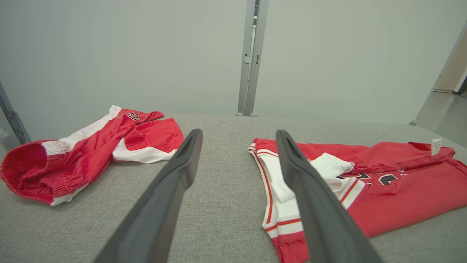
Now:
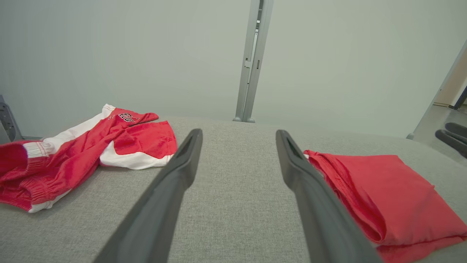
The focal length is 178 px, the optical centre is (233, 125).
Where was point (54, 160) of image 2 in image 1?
[70, 157]
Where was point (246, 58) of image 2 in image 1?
[245, 54]
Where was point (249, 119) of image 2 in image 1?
[251, 114]
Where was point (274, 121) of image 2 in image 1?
[276, 112]
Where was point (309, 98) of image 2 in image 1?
[309, 90]
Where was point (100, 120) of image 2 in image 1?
[109, 120]
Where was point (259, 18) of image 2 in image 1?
[256, 14]
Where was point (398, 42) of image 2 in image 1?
[396, 29]
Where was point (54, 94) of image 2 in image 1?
[60, 99]
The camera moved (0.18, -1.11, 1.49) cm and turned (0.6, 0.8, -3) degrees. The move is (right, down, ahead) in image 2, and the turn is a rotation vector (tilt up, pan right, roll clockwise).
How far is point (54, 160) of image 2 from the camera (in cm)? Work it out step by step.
In image 1: (70, 157)
Lens distortion: too large to triangulate
Estimated depth ≈ 23.6 cm
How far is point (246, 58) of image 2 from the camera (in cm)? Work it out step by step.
In image 1: (245, 54)
Lens distortion: small
Without the rotation = (245, 54) rotated by (-0.6, -0.8, 3) degrees = (246, 57)
Parallax in y = 57 - 58 = -1 px, too small to triangulate
Estimated depth ≈ 71.7 cm
